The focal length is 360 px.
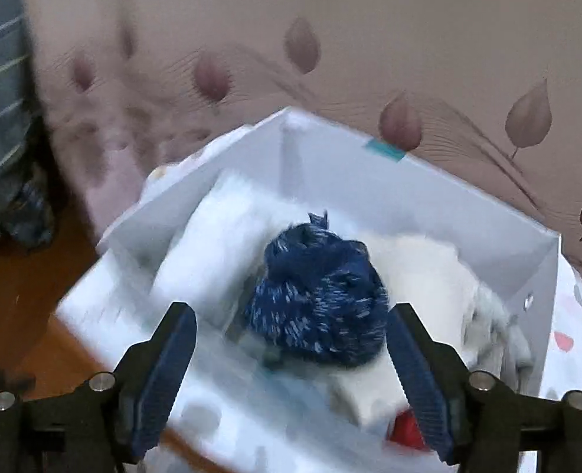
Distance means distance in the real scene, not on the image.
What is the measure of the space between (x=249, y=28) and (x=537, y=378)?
0.494 m

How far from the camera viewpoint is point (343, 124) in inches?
18.87

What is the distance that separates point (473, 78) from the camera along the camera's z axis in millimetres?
336

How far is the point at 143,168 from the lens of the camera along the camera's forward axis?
0.633 metres

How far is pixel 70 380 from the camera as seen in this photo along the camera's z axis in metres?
0.682

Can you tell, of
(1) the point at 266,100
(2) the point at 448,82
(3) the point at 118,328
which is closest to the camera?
(3) the point at 118,328

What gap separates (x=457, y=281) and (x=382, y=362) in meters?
0.089

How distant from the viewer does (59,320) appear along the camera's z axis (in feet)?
0.950

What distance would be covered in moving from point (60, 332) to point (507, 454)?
0.351 metres

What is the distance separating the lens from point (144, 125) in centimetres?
58.4

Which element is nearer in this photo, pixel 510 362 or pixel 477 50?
pixel 510 362

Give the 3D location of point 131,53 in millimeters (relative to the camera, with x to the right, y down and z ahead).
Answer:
(-259, -292, 495)

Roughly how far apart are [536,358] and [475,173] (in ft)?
0.950

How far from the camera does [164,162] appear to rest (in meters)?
0.624

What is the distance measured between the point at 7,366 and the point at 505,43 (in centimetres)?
113.5

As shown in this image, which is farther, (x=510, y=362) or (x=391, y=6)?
(x=391, y=6)

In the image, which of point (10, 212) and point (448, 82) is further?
point (10, 212)

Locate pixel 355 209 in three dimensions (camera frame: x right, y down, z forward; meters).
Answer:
(0.067, -0.028, 0.374)

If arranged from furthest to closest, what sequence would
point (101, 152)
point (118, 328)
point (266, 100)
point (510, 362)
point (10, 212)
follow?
point (10, 212) → point (101, 152) → point (266, 100) → point (118, 328) → point (510, 362)

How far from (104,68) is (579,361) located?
32.53 inches

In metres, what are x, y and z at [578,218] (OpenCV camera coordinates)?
(0.372, -0.016, 0.362)

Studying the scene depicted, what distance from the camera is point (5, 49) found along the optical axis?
0.627 m

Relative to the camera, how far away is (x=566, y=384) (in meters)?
0.277
